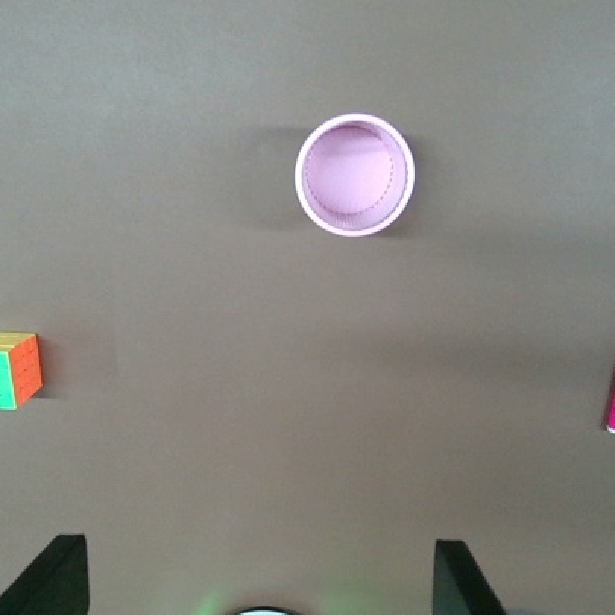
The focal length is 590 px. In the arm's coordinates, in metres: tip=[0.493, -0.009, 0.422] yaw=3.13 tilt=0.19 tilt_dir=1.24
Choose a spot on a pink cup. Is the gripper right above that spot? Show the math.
Pink cup: at (354, 175)
Where the gripper would land: (313, 299)
Offset right in the image ≈ 0.038 m
Offset up in the image ≈ 0.114 m
Image right, in the arm's axes = (cos(yaw), sin(yaw)) = (cos(3.13), sin(3.13)) = (-1.000, 0.012)
Image up, in the arm's axes = (-sin(yaw), cos(yaw)) = (-0.012, -1.000)
Move = offset right × image right + offset up × image up = 0.038 × (-1.000, 0.012) + 0.114 × (-0.012, -1.000) = (-0.039, -0.114) m
Target = tip + move = (0.493, -0.009) + (-0.039, -0.114) = (0.454, -0.123) m
Distance to move = √((-0.039)² + (-0.114)²) = 0.120 m
Lined up (within 0.02 m)? 0.120 ≥ 0.02, so no
